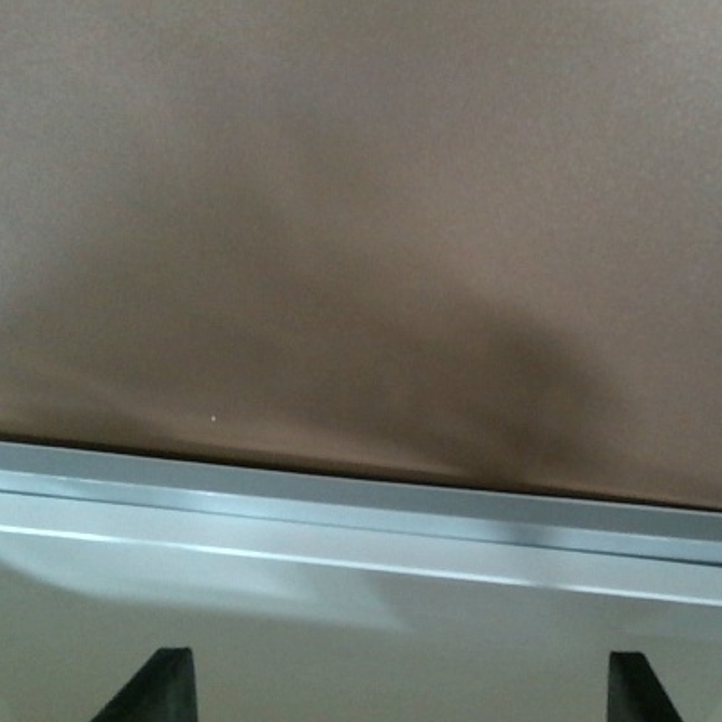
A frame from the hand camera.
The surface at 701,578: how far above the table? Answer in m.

0.019 m

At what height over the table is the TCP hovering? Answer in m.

0.054 m

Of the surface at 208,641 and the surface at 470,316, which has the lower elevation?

the surface at 470,316

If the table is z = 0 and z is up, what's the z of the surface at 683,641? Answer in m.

0.026 m

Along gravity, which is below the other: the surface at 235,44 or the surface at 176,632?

the surface at 235,44

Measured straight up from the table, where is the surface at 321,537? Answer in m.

0.022 m

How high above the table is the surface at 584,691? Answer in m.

0.026 m

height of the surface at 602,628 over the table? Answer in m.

0.026 m

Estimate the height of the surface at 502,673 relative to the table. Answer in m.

0.026 m

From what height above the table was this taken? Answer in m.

0.140 m

